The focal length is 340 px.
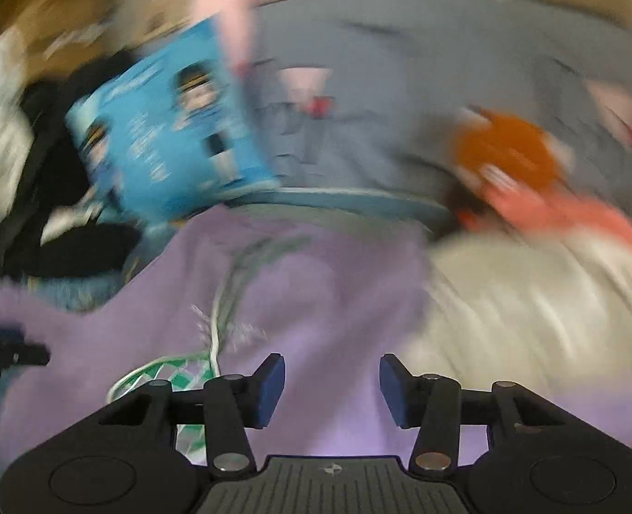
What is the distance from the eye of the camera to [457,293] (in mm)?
326

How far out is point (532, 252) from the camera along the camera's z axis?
30.1 centimetres

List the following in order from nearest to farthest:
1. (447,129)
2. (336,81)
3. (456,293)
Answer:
(456,293) → (447,129) → (336,81)

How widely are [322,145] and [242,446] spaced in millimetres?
657

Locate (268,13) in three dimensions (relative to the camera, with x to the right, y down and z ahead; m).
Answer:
(-0.115, -0.562, 0.631)

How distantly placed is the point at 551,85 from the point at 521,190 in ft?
0.875

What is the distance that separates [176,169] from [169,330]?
1.290ft

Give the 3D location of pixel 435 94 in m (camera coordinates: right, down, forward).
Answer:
(0.204, -0.289, 0.525)

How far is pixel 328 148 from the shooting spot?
25.79 inches

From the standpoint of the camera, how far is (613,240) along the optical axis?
222 millimetres

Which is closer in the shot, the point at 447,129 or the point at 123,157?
the point at 447,129

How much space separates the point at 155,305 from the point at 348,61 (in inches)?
21.41

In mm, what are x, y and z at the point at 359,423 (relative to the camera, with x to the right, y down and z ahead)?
(30, 117, 219)

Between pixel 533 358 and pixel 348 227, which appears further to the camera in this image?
pixel 348 227

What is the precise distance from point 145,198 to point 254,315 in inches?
17.34

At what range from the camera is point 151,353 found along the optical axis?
32.7cm

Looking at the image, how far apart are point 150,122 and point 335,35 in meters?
0.407

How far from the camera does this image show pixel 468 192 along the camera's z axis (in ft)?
1.387

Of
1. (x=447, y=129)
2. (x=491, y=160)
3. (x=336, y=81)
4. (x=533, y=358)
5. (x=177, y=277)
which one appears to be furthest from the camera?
(x=336, y=81)

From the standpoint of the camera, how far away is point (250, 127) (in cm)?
68.0

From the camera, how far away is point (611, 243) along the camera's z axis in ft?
0.718

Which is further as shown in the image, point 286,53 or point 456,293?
point 286,53

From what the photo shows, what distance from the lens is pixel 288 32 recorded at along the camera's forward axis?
0.624 m
